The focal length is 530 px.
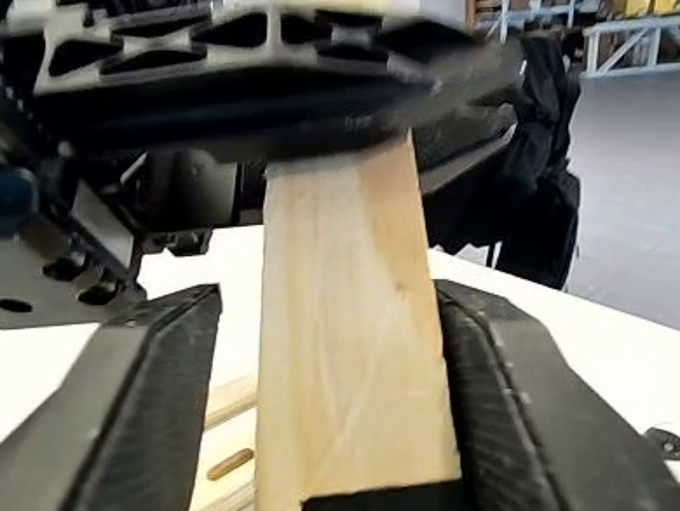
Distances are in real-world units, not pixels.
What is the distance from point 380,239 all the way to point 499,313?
0.074ft

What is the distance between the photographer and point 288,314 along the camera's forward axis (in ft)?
0.29

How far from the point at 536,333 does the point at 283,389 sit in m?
0.04

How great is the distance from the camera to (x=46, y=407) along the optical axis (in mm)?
63

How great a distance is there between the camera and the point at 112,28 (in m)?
0.10

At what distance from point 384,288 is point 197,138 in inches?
1.62

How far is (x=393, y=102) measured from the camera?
8.8cm

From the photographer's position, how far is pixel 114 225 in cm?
10.2

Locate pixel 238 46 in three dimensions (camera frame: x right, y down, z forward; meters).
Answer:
(-0.018, -0.037, 0.093)

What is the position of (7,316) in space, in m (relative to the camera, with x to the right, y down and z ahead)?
(-0.066, 0.012, 0.102)

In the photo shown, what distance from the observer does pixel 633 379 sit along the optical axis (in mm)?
396

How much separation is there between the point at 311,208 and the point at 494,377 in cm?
4.3

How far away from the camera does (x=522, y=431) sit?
61mm

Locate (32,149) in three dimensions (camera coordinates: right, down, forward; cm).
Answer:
(-4.8, -1.7, 8.1)

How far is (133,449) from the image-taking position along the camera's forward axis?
62mm

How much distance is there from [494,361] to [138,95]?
0.07 meters

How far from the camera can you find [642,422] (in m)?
0.36

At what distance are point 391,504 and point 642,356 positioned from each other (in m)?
0.42
